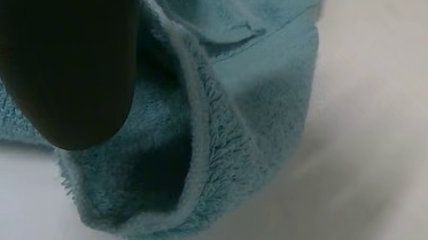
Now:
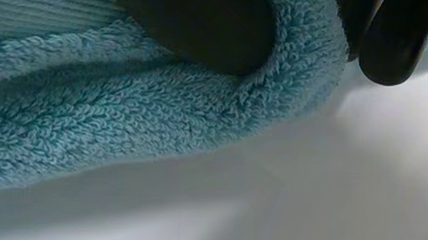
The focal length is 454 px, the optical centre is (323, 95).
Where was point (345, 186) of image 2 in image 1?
[312, 116]
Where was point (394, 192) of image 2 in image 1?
[347, 126]
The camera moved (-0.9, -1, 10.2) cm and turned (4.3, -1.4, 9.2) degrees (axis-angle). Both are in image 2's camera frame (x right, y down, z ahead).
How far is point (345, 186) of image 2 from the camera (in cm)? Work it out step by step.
In image 1: (312, 116)
Lens distortion: small
Corrected for the turn = (312, 116) rotated by (-4.3, 1.4, -9.2) degrees = (329, 151)
Disparity in y = 151 - 186 = -35 px
Pixels from centre = 151 - 95 = 56 px
Depth = (focal length * move down - pixels from centre * move ahead) / disparity = (454 * (-1) - 56 * 10.2) / (-35) = (-454 - 571.2) / (-35) = -1025.2 / (-35) = 29.3 cm
